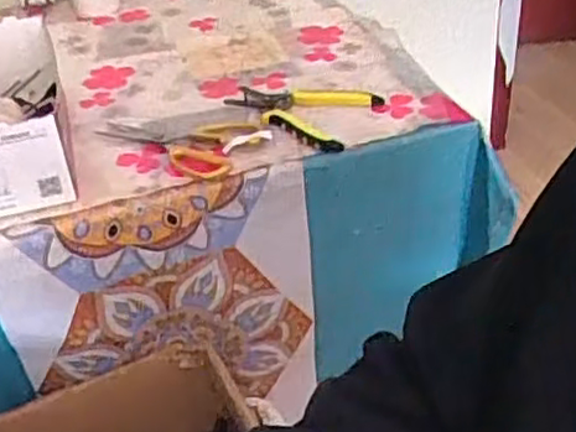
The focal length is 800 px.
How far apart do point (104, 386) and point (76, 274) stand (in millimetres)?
151

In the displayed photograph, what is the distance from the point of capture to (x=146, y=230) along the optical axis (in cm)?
77.3

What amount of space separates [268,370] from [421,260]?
0.730 feet

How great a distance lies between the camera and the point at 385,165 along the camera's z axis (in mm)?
836

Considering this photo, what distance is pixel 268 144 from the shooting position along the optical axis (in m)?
0.82

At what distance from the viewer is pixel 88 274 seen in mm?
773

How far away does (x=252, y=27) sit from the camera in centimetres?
106.3

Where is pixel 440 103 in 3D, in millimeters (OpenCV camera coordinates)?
(164, -121, 863)

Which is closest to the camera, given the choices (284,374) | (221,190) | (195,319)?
(221,190)

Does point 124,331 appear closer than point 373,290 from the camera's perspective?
Yes

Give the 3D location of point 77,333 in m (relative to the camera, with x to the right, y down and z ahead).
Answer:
(-0.214, 0.119, 0.808)

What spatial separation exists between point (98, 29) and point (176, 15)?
4.32 inches

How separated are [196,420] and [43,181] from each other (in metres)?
0.34

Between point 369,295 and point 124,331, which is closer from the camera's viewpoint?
point 124,331

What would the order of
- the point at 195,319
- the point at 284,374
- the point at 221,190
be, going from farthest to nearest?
the point at 284,374 > the point at 195,319 > the point at 221,190

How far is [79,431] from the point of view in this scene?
0.86 metres

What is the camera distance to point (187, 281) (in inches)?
32.66

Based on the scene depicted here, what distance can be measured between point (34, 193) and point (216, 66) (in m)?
0.32

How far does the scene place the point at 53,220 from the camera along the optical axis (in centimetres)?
74.6

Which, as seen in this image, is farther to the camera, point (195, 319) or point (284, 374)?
point (284, 374)

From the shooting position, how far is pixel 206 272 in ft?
2.73

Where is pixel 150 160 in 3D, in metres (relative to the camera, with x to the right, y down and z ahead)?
(-0.139, -0.056, 0.809)

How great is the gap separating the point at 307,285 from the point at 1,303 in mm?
324
